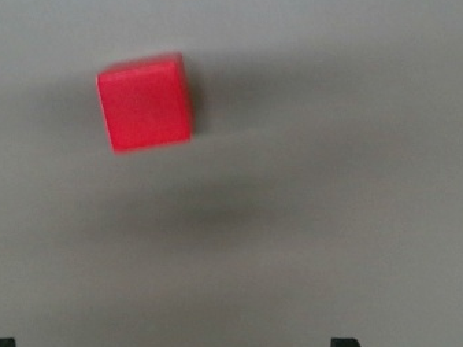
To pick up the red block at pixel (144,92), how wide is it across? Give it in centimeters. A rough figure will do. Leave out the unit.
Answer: 5
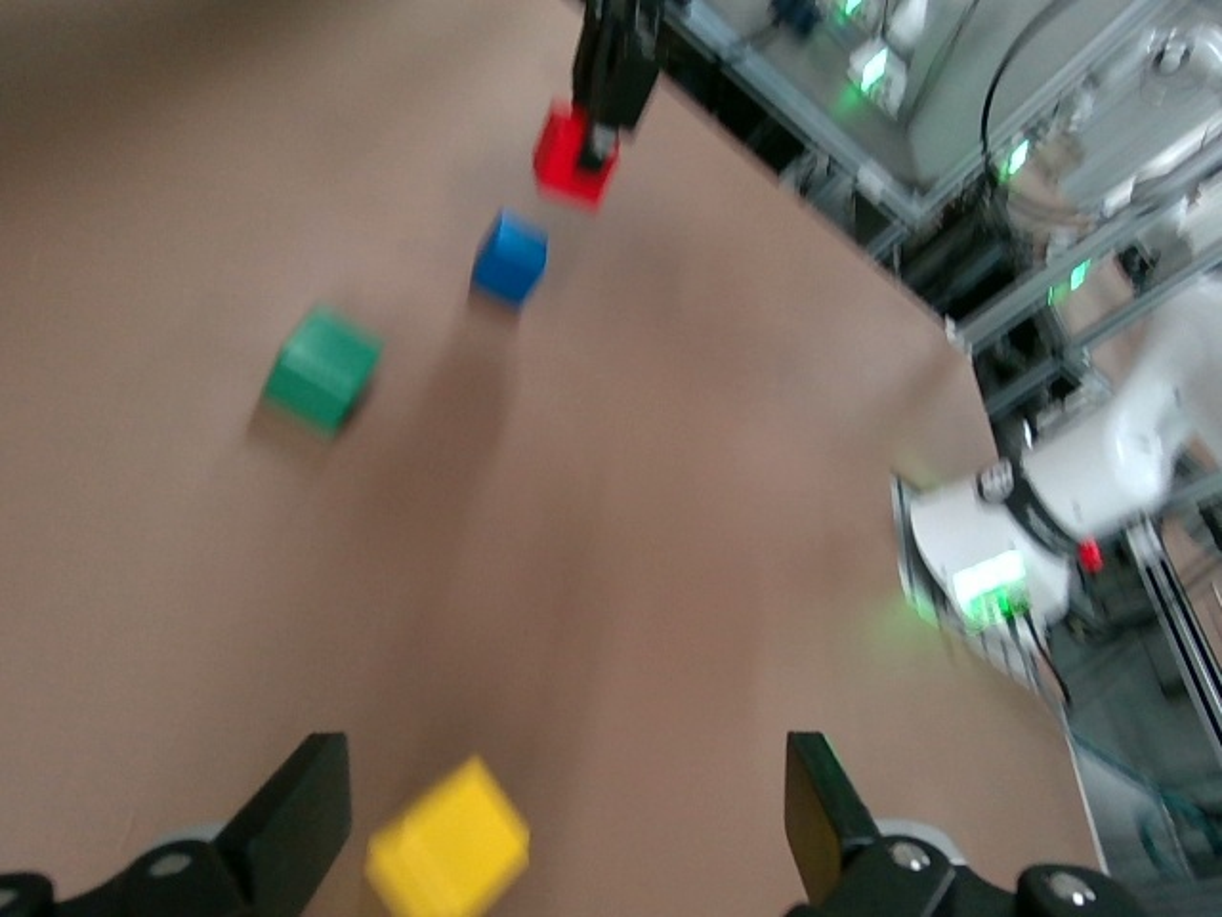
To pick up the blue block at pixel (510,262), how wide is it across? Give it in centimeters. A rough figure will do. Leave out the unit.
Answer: 5
